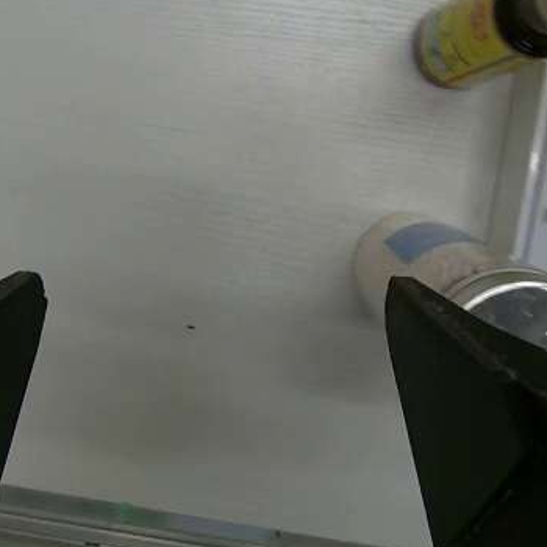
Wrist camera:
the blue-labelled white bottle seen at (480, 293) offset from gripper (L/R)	Right 3 inches.
